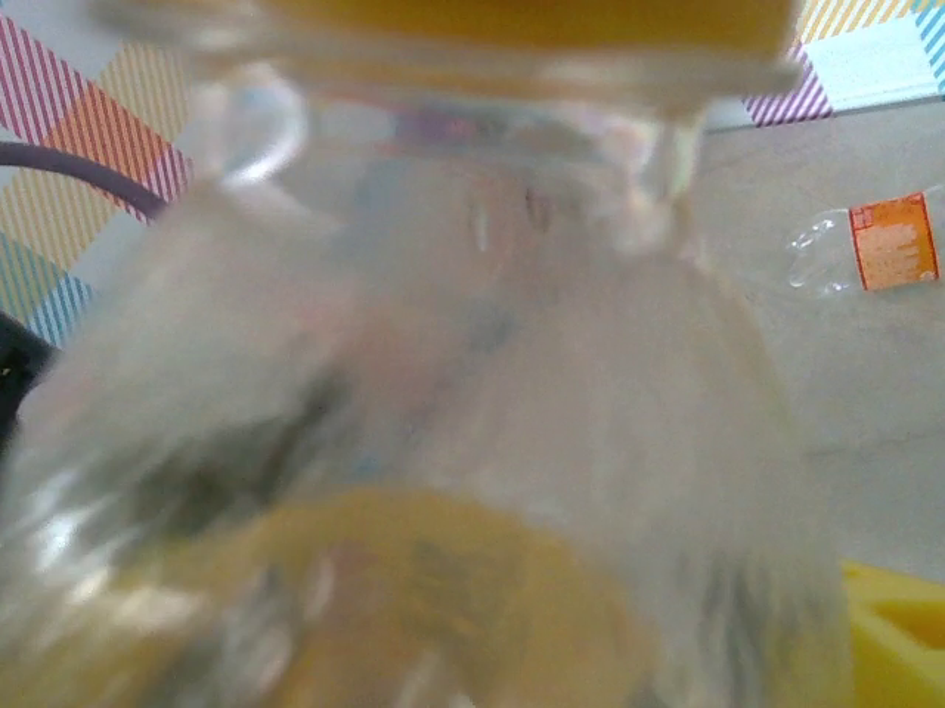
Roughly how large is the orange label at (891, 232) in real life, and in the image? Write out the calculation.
Real size ≈ 5.6 cm
Endpoints: (885, 201), (902, 284)
Size in the image = √((902 − 885)² + (284 − 201)²) = 85 px
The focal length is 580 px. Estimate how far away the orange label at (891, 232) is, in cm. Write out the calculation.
Distance = focal length × real size ÷ size in the image = 580 × 5.6 ÷ 85 = 38.2 cm
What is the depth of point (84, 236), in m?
0.586
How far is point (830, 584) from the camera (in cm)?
7.4
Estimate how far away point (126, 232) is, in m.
0.603
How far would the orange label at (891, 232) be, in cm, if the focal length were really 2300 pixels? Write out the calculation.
Distance = focal length × real size ÷ size in the image = 2300 × 5.6 ÷ 85 = 151.5 cm
